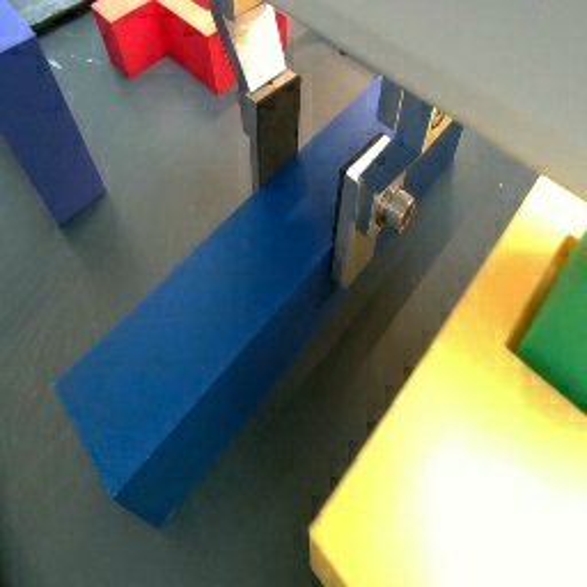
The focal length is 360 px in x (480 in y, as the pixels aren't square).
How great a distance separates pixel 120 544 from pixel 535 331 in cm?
13.7

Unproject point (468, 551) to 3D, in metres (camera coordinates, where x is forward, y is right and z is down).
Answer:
(0.071, 0.036, 0.038)

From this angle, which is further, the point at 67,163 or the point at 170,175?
the point at 170,175

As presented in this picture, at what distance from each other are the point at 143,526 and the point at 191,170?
14.2cm

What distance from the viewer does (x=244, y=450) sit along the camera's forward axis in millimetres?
136

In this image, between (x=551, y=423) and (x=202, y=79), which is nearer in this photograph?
(x=551, y=423)

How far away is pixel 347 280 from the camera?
13.5 cm

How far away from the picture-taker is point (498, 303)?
0.096 meters

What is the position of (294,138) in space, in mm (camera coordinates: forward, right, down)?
(146, 3, -48)

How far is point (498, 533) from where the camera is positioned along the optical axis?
0.072 metres

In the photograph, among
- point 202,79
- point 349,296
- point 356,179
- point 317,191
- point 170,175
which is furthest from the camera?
point 202,79

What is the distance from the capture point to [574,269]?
2.86 inches

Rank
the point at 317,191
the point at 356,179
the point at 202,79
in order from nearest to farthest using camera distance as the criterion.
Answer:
the point at 356,179 < the point at 317,191 < the point at 202,79

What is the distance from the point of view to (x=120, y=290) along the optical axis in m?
0.173

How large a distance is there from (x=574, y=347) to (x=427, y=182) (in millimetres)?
116

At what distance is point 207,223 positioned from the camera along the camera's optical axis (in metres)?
0.189

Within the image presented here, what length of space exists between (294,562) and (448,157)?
0.541ft

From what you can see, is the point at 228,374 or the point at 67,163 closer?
the point at 228,374

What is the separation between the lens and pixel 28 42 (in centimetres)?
15.1

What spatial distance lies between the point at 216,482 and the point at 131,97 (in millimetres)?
209

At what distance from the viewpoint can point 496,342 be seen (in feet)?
0.299

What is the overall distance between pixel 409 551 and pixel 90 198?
0.665ft

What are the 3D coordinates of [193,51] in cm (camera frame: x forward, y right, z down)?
(23.7, -6.2, -12.2)
